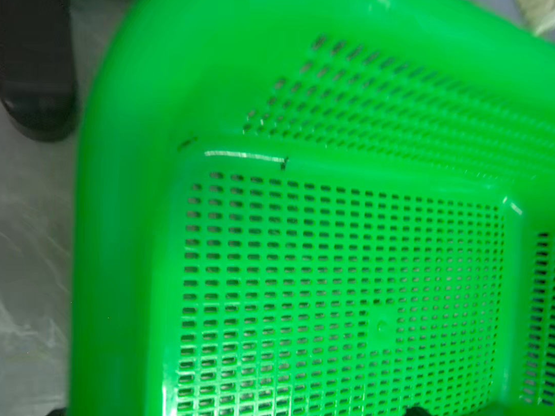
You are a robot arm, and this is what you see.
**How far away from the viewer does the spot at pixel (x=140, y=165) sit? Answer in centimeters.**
It's about 7.3 cm away.

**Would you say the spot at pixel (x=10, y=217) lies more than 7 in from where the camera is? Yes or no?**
No

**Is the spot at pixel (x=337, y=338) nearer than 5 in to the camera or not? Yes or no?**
No

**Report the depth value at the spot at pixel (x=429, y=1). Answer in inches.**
Roughly 4.5 in.

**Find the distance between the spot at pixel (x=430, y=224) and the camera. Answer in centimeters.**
Its depth is about 25.9 cm.

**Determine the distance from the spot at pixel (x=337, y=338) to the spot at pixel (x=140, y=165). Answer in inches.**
I get 7.0 in.

